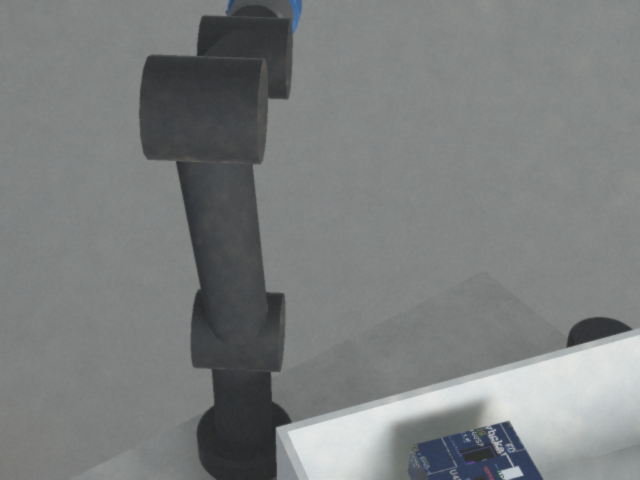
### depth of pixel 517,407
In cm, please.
110.4cm

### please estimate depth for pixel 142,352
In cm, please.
259.0cm

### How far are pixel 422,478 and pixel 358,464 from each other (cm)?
8.7cm

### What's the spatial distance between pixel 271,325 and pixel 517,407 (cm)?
24.6cm

